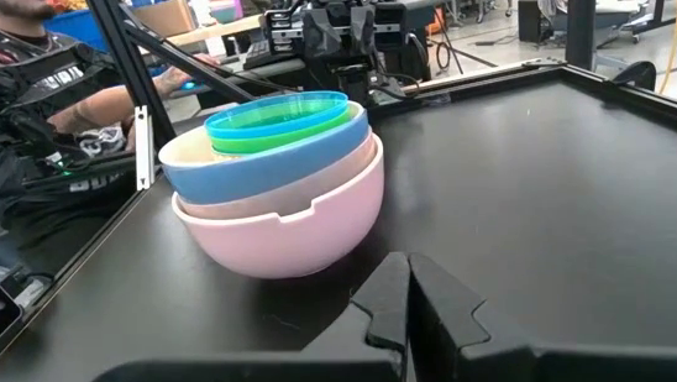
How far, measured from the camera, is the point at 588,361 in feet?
0.109

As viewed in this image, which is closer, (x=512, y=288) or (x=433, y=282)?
(x=433, y=282)

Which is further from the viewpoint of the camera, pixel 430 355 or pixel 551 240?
pixel 551 240

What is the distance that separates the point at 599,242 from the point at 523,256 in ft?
0.213

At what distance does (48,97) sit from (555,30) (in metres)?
4.693

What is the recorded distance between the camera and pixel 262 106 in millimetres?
401

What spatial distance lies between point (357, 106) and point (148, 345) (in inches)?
10.48

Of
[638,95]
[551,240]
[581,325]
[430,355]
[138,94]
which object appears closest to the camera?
[430,355]

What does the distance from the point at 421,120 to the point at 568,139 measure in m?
0.234

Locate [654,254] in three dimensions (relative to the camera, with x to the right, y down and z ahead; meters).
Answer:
(0.247, 0.049, 0.296)

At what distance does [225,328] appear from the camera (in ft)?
1.107

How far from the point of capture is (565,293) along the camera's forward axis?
0.283 m

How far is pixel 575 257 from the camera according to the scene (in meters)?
0.311

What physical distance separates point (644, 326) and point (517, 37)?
16.427ft

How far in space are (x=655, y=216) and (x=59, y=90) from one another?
0.957 meters

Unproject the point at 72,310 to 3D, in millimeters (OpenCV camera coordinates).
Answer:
(-261, 118, 401)

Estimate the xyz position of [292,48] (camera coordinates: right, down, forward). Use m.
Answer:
(-0.062, -0.191, 0.546)

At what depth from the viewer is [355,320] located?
6.7 cm

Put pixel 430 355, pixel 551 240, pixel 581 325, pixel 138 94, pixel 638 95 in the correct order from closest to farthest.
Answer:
pixel 430 355 < pixel 581 325 < pixel 551 240 < pixel 638 95 < pixel 138 94

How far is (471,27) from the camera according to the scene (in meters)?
5.057

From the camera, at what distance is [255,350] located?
12.15 inches

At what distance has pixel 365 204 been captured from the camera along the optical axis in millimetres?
326

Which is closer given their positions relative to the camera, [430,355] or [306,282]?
[430,355]
